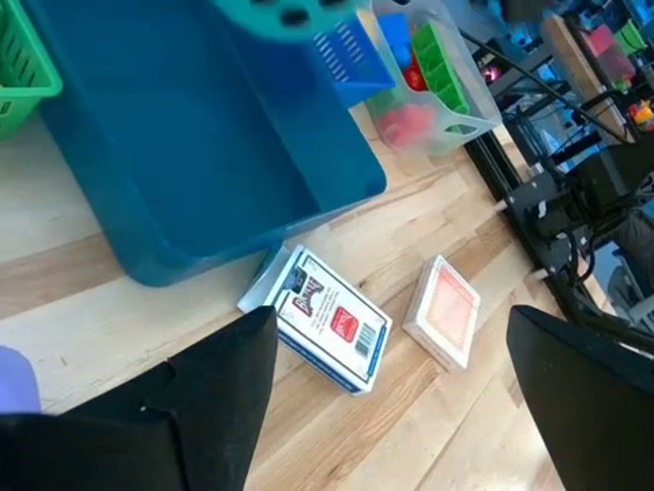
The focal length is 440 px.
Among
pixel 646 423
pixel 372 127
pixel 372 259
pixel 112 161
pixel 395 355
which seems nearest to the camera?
pixel 646 423

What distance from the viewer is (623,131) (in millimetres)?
1556

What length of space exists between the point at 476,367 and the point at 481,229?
0.624 ft

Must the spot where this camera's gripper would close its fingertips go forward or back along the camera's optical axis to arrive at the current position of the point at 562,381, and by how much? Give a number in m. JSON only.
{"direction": "back", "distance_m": 0.028}

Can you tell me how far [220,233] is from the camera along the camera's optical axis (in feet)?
1.00

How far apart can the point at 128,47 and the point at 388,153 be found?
26.4cm

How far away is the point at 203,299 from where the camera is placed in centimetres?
27.8

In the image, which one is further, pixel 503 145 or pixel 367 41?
pixel 503 145

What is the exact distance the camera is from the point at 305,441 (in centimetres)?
27.7

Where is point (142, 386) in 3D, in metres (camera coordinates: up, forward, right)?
(-0.021, 0.067, -0.027)

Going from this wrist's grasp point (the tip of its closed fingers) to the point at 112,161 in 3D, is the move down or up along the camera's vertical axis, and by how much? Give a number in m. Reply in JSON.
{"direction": "up", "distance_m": 0.059}

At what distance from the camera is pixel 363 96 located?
427mm

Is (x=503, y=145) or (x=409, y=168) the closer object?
(x=409, y=168)

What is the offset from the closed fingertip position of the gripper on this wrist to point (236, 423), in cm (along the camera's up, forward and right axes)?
(-1.1, -2.9, -3.4)

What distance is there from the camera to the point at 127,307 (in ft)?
0.82

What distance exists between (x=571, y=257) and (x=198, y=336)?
0.54 m

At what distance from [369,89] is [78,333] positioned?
307 mm

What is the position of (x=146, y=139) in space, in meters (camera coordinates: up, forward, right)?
(0.070, 0.303, -0.119)

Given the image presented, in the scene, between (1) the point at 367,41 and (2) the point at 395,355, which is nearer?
(2) the point at 395,355

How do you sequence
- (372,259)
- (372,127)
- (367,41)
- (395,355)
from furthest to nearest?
(372,127) → (367,41) → (372,259) → (395,355)

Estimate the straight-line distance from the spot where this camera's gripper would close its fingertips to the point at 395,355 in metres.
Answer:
0.26

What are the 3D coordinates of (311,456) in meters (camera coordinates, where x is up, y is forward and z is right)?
(-0.132, 0.275, -0.009)

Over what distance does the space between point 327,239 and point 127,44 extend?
0.20 m

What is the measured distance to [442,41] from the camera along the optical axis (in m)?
0.54

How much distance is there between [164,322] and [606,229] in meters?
0.53

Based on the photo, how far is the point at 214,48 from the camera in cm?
37.9

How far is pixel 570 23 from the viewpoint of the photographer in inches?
70.38
